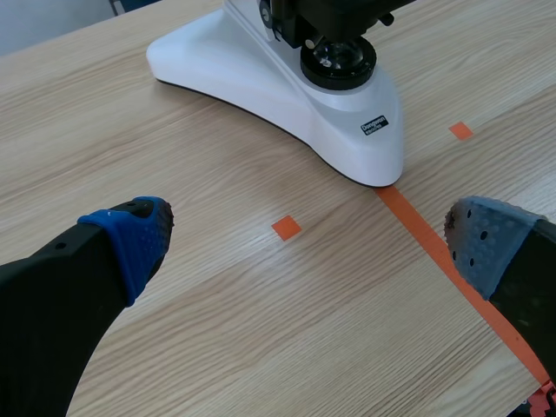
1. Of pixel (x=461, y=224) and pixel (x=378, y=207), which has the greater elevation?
pixel (x=461, y=224)
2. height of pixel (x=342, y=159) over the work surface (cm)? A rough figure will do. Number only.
3
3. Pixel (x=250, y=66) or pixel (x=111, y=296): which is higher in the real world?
pixel (x=111, y=296)
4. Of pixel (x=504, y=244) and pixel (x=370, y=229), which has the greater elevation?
pixel (x=504, y=244)
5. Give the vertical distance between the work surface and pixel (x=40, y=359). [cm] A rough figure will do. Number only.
21
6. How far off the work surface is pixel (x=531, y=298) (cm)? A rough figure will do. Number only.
20
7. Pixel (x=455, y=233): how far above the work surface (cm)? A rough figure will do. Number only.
19
